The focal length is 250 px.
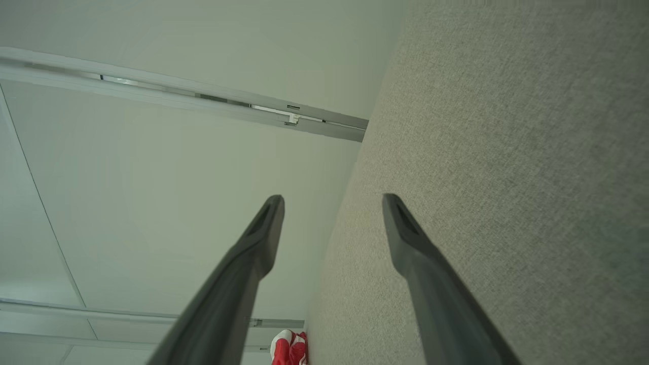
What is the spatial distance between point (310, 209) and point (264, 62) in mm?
460

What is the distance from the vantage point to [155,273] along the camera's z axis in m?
0.898

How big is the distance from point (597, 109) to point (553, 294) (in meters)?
0.092

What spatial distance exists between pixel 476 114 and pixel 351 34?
0.485 metres

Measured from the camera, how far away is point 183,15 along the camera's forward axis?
51.5 cm

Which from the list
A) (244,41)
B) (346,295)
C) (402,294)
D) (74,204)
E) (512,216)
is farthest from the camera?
(74,204)

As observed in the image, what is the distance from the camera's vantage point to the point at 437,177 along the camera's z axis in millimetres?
209

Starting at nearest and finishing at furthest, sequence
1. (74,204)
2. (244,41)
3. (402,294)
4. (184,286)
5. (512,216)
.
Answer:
1. (512,216)
2. (402,294)
3. (244,41)
4. (74,204)
5. (184,286)

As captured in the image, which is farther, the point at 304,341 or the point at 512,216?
the point at 304,341

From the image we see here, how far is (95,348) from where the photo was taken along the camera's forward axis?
3.426 ft

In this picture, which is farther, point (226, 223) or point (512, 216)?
point (226, 223)

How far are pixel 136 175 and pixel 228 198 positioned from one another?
0.263 meters

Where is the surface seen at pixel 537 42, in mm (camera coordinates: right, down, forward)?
(128, -84, 144)

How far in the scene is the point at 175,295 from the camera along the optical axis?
0.965m

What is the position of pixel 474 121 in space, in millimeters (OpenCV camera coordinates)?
(111, -44, 182)

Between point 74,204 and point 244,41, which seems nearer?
point 244,41

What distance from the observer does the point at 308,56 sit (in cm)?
58.7

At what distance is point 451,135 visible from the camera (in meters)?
0.202

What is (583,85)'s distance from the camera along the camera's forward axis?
0.118 metres

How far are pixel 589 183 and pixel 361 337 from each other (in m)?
0.277

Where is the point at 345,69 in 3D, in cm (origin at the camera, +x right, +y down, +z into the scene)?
(5.1, -27.5, 61.0)

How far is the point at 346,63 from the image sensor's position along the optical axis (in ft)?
1.976

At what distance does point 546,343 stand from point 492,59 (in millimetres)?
179
